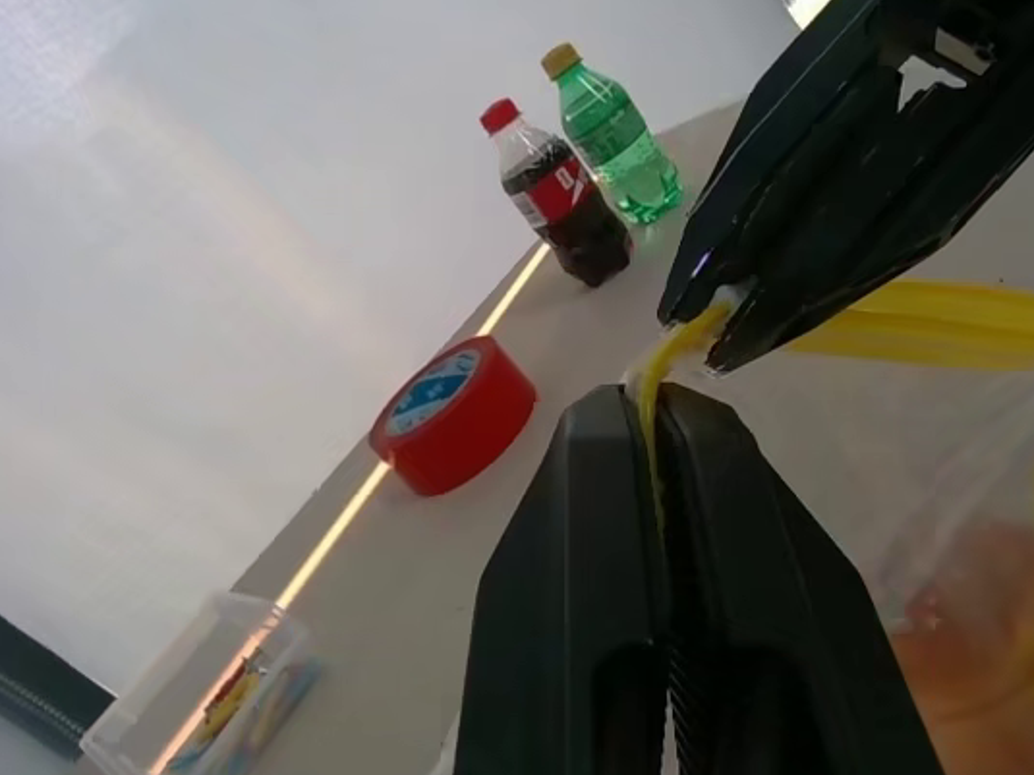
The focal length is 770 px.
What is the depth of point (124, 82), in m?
0.766
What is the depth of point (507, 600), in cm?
6.4
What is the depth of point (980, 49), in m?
0.132
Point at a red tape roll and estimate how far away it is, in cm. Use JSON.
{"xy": [468, 402], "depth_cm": 51.8}
